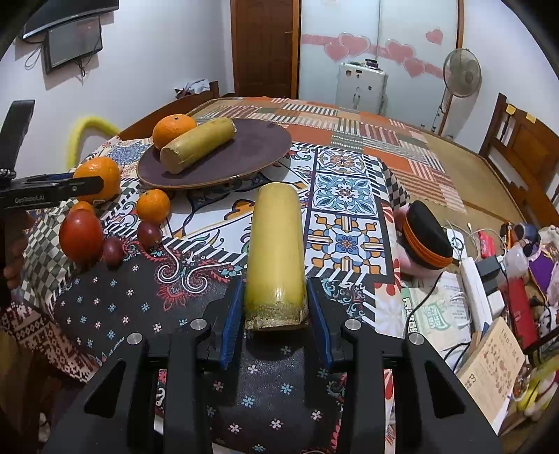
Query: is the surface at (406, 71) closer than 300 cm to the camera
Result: Yes.
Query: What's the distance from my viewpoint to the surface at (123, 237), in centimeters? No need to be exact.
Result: 17 cm.
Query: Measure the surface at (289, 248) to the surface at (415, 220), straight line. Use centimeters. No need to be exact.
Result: 32 cm.
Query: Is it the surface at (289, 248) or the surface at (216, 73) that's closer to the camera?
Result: The surface at (289, 248).
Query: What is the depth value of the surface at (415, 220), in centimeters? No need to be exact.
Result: 32 cm.
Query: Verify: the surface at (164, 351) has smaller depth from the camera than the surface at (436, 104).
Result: Yes.
